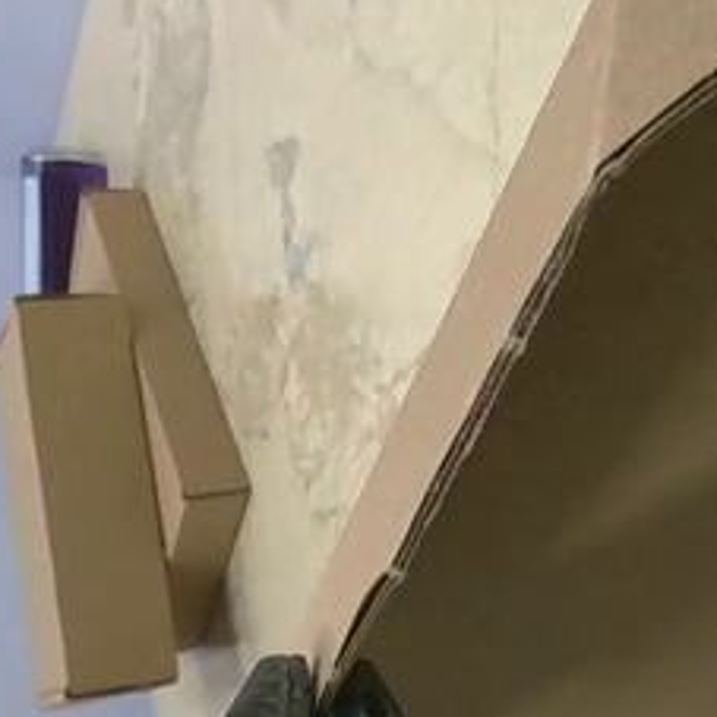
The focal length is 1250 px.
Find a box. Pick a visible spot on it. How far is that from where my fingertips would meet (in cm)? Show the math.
Where the fingertips would meet: at (323, 690), depth ≈ 14.9 cm
Box: at (67, 402), depth ≈ 55.2 cm
Ahead = object depth − fingertip depth = 55.2 − 14.9 = 40.3 cm
Right of the fingertips ≈ -11.7 cm
Down from the fingertips ≈ -7.9 cm
Total distance = √(ahead² + right² + down²) = √(40.3² + (-11.7)² + (-7.9)²) = 42.7 cm
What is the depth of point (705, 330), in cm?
11.4
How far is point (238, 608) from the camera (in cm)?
57.0
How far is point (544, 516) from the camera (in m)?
0.13
